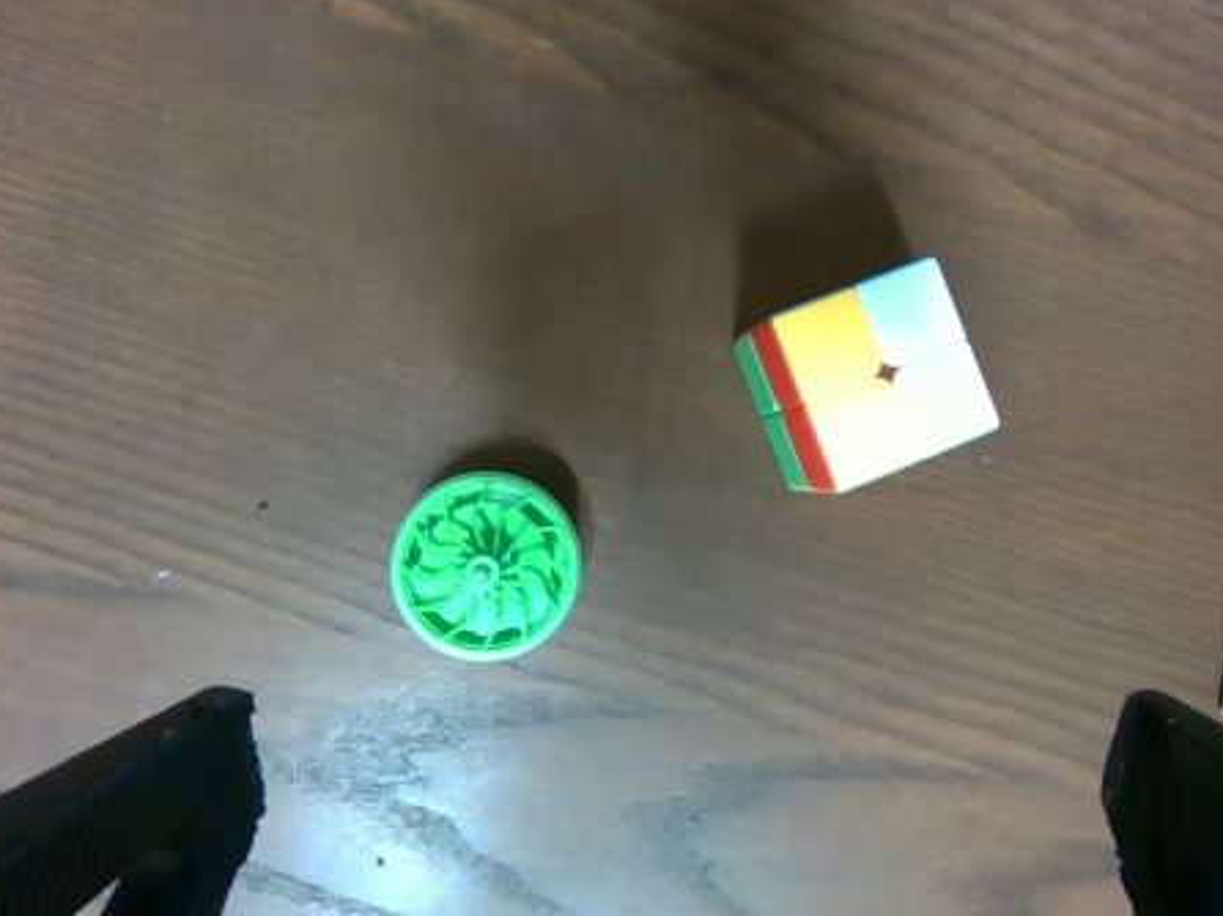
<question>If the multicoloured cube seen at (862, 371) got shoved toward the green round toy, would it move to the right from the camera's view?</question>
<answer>no</answer>
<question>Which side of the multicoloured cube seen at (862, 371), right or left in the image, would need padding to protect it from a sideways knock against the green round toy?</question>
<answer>left</answer>
